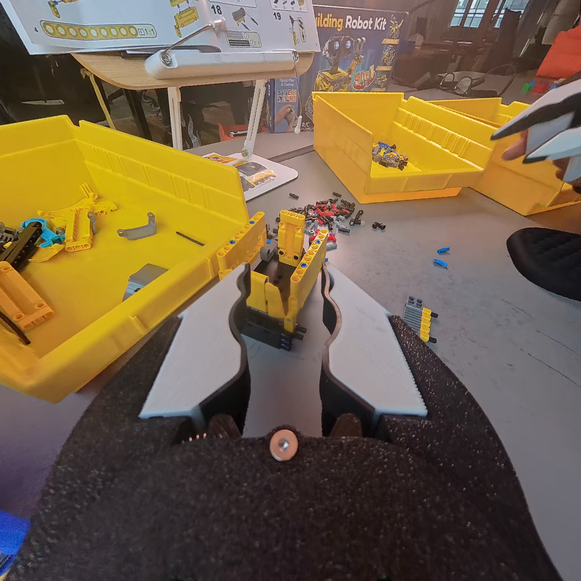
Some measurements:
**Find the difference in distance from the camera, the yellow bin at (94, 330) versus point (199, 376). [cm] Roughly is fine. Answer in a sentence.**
The extra depth of the yellow bin at (94, 330) over point (199, 376) is 9cm.

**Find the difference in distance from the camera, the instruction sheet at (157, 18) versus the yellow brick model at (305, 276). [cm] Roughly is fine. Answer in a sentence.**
The extra depth of the instruction sheet at (157, 18) over the yellow brick model at (305, 276) is 5cm.

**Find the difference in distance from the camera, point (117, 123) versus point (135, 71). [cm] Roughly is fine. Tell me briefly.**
The extra depth of point (117, 123) over point (135, 71) is 218cm.

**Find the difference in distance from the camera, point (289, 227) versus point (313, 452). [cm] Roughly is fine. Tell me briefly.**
The extra depth of point (289, 227) over point (313, 452) is 18cm.

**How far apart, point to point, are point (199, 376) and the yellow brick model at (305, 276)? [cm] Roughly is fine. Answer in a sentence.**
Point (199, 376) and the yellow brick model at (305, 276) sit about 12cm from each other.

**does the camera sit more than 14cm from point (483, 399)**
yes

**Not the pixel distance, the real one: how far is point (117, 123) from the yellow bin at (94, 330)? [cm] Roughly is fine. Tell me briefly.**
From point (117, 123) to the yellow bin at (94, 330) it is 323cm.

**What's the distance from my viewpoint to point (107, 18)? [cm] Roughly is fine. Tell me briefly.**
From the lens, point (107, 18) is about 22cm away.

